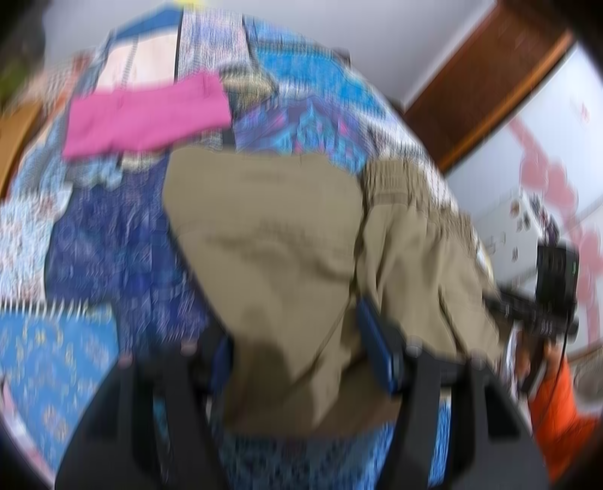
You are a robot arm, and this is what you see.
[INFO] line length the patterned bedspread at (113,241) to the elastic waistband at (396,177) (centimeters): 23.7
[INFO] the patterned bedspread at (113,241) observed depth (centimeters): 15.0
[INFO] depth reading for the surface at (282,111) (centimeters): 22.7
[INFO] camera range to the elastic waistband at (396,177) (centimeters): 15.7
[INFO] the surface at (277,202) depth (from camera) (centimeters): 12.9
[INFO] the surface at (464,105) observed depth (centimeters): 136.5
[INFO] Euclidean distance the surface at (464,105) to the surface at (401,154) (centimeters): 189.6
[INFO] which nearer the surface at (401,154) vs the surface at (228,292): surface at (228,292)
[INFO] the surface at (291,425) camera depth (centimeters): 8.5
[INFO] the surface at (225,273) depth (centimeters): 10.6
